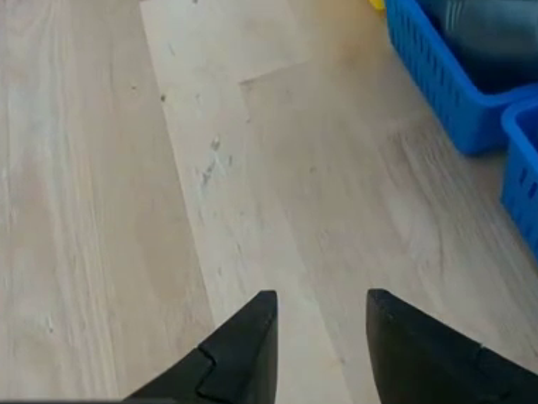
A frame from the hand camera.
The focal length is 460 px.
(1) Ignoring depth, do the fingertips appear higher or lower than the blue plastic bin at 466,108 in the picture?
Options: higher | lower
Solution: lower
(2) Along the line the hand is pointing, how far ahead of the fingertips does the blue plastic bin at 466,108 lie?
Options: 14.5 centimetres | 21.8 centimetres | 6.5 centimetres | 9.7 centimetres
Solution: 9.7 centimetres
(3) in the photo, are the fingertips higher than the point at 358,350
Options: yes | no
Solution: yes
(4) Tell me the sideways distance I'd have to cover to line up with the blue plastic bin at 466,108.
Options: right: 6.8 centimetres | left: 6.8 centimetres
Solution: right: 6.8 centimetres
